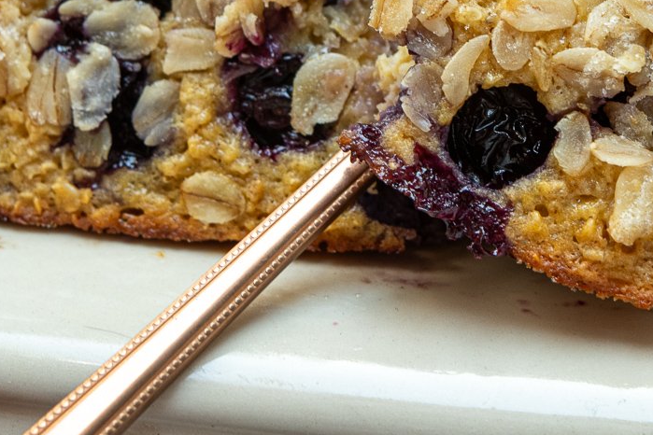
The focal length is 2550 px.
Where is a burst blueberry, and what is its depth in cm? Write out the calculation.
Location: (501, 134)
Edge pixels: (457, 163), (543, 108)
Size in pixels = sqrt((543 - 457)**2 + (163 - 108)**2) = 102 px
True size ~ 1.3 cm
Depth = focal length * true size / size in pixels = 2550 * 1.3 / 102 = 32.5 cm
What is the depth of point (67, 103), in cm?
33.8
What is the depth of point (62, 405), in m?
0.304
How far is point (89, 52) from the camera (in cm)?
33.8
